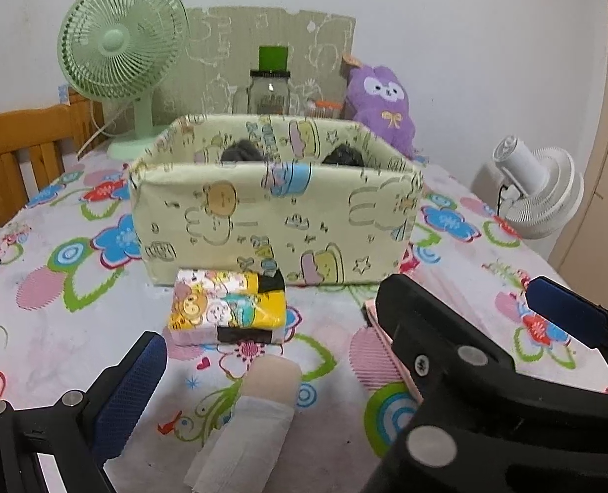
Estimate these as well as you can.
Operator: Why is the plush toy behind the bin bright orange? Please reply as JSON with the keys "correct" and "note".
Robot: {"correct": false, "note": "The plush toy is purple, not orange."}
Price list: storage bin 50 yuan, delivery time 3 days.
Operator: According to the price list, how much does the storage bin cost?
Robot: The storage bin costs 50 yuan.
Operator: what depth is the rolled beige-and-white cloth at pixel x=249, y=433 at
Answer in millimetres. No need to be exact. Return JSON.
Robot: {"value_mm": 121}
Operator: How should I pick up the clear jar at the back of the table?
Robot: Grip it gently but firmly around its body, since it may be glass and could break if dropped.
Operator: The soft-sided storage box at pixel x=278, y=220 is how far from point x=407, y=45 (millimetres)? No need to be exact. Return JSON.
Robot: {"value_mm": 646}
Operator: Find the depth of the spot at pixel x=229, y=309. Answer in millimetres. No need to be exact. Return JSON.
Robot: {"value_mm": 177}
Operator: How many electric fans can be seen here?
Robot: There are two electric fans.
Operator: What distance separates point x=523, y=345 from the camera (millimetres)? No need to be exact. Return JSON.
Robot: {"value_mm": 195}
